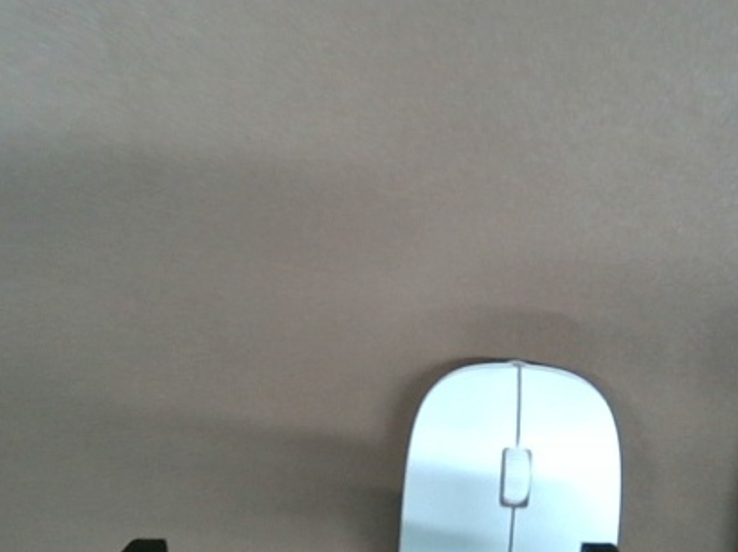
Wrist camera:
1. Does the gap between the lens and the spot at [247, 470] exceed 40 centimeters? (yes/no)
no
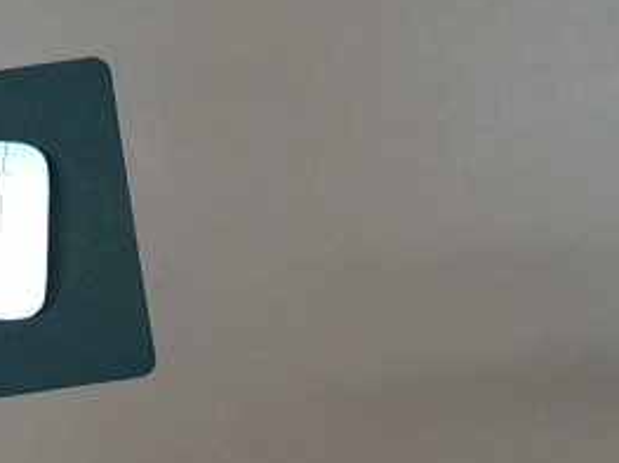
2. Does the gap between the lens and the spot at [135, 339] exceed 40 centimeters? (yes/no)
yes
